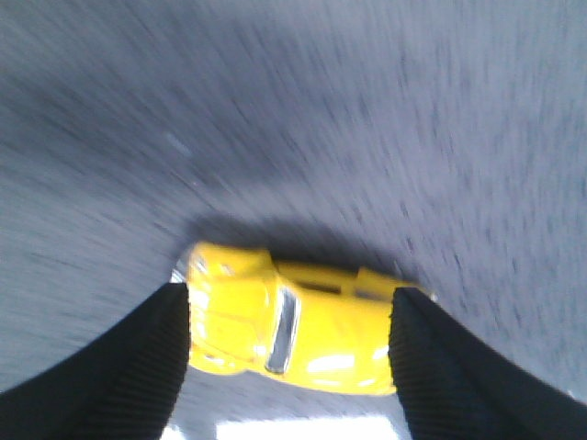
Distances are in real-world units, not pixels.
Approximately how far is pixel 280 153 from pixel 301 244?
1.59 inches

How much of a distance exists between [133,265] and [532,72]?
0.20 metres

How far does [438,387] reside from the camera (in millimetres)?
89

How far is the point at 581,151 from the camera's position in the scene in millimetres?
223

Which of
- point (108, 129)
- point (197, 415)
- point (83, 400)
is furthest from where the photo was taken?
point (197, 415)

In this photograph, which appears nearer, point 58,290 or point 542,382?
point 542,382

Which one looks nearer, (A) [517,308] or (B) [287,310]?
(B) [287,310]

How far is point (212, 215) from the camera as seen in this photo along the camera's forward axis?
187 mm

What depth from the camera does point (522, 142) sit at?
0.21 m

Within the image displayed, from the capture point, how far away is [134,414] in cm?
8.2

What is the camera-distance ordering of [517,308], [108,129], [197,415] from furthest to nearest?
[517,308] > [197,415] > [108,129]

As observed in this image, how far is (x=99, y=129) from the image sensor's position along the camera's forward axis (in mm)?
173

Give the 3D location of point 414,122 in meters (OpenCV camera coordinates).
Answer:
(0.054, -0.043, 0.201)

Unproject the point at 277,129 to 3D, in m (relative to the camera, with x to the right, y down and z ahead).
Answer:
(-0.007, -0.038, 0.188)

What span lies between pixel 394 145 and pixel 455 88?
3.8cm

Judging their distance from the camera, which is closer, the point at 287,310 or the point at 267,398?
the point at 287,310

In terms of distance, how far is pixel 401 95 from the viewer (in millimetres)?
198

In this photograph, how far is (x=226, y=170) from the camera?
18.6cm

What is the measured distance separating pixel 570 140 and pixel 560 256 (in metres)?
0.06

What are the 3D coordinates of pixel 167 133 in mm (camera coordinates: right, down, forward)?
(-50, -34, 178)

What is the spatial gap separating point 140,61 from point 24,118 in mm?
47

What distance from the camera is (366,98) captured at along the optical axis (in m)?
0.20
